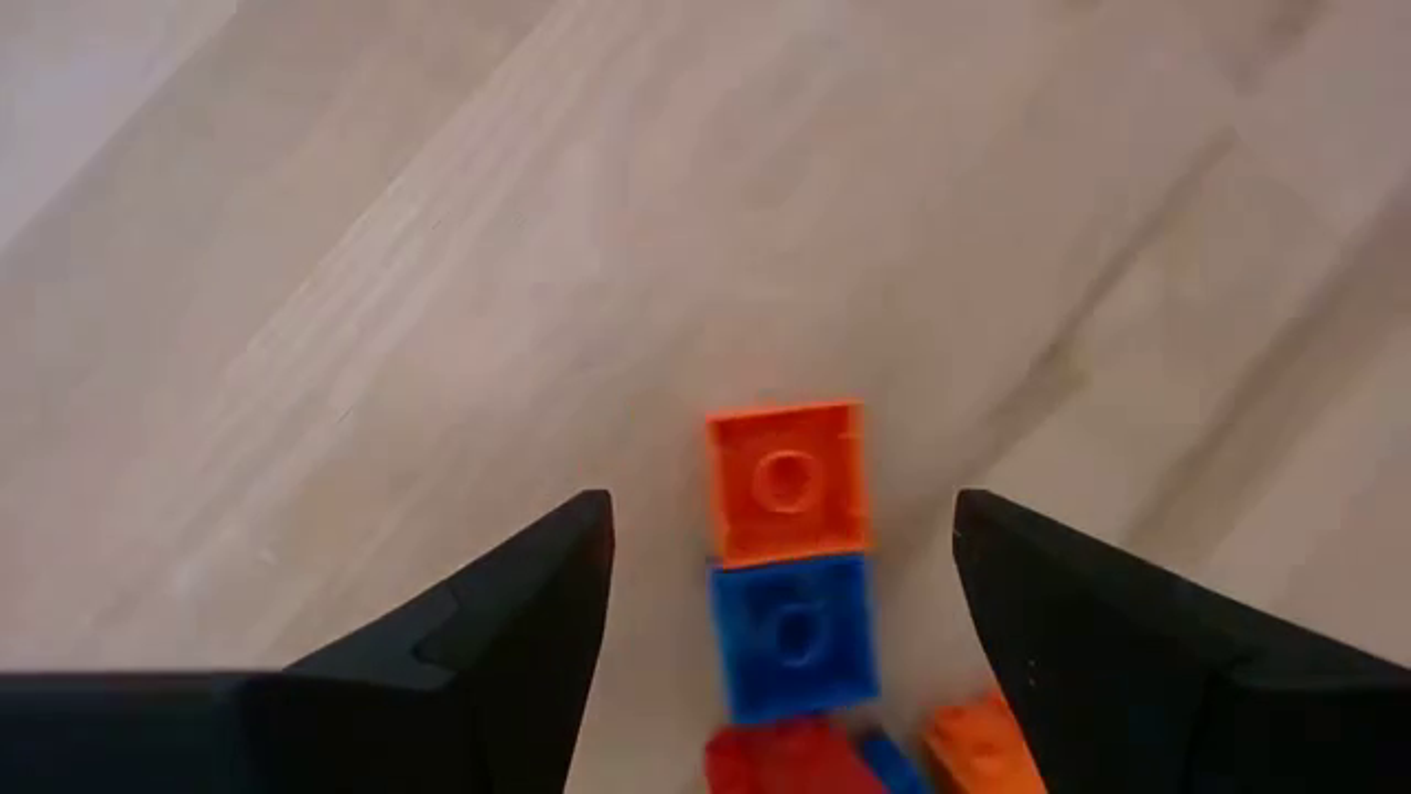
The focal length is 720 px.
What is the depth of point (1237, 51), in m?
0.193
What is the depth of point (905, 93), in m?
0.180
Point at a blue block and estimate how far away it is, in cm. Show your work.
Pixel: (790, 605)
Opposite edges: (786, 562), (802, 714)
Size in pixels = sqrt((802 - 786)^2 + (714 - 562)^2) = 153 px
Physical size: about 3.4 cm
Distance from the camera = focal length * physical size / size in pixels = 720 * 3.4 / 153 = 16.0 cm
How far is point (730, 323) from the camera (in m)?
0.176
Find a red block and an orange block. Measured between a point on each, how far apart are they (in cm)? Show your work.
Red block: pixel (790, 757), depth: about 16.1 cm
Orange block: pixel (785, 451), depth: about 15.9 cm
Offset in the image plane: about 7.0 cm
Depth offset = 16.1 - 15.9 = 0.2 cm
Total distance = sqrt(offset in the image plane^2 + depth offset^2) = sqrt(7.0^2 + 0.2^2) = 7.0 cm
